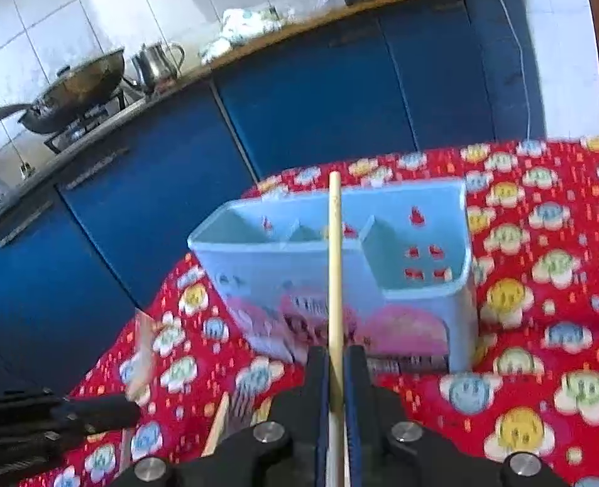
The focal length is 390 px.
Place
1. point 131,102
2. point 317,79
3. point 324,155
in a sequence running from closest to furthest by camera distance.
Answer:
point 317,79 → point 324,155 → point 131,102

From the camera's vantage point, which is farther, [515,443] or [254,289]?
[254,289]

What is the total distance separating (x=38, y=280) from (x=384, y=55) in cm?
97.9

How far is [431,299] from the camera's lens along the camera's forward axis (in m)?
0.199

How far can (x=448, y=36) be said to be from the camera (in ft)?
3.197

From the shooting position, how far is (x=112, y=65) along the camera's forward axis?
77.9cm

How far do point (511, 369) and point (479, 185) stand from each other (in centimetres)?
22.2

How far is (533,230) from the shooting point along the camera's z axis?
0.291 meters

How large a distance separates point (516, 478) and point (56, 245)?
2.724ft

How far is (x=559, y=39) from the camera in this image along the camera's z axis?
106.2 cm

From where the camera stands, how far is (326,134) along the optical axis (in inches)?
35.55

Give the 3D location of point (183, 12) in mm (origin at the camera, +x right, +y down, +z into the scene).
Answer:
(-396, -763, 1072)

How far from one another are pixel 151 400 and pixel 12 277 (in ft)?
1.920

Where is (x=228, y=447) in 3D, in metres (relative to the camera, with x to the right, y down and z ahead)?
(-0.016, 0.043, 0.074)

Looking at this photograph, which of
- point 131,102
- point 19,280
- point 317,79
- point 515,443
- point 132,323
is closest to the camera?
point 515,443

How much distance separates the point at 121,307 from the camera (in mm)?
790

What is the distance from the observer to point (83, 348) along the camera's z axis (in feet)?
2.522

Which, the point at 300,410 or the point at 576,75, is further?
the point at 576,75

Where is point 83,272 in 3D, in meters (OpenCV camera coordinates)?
(-0.460, 0.057, 0.727)

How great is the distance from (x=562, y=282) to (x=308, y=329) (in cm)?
19.0

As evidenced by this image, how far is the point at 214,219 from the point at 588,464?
0.307 metres

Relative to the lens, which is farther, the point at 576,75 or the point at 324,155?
the point at 576,75

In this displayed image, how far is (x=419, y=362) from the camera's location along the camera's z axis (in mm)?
233
